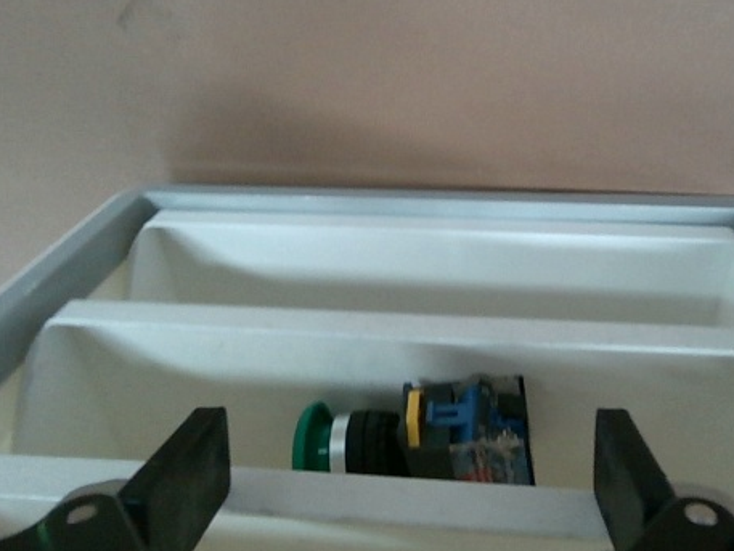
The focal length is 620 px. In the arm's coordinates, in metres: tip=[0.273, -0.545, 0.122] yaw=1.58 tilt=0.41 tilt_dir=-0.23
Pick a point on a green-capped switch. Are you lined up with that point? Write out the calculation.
Green-capped switch: at (413, 437)
Spot straight below the gripper: (412, 444)
Error right in the image ≈ -0.003 m
Error up in the image ≈ -0.020 m
Image right, in the arm's axes = (cos(yaw), sin(yaw)) = (cos(1.58), sin(1.58)) = (-0.009, 1.000)
Image up, in the arm's axes = (-sin(yaw), cos(yaw)) = (-1.000, -0.009)
Move = error right · image right + error up · image up = -0.003 · (-0.009, 1.000) + (-0.020) · (-1.000, -0.009) = (0.020, -0.003) m
New position = tip + move = (0.273, -0.545) + (0.020, -0.003) = (0.293, -0.548) m
Length of the move = √(0.020² + (-0.003)²) = 0.02022 m
Lined up (within 0.02 m)? 0.02022 ≥ 0.02, so no
